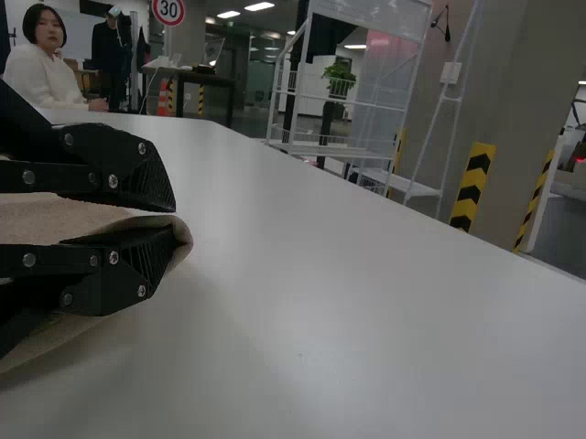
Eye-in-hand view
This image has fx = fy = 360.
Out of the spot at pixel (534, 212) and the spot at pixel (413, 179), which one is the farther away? the spot at pixel (534, 212)
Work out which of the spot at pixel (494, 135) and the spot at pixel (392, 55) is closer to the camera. the spot at pixel (494, 135)
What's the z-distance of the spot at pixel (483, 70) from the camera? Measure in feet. 6.6 ft
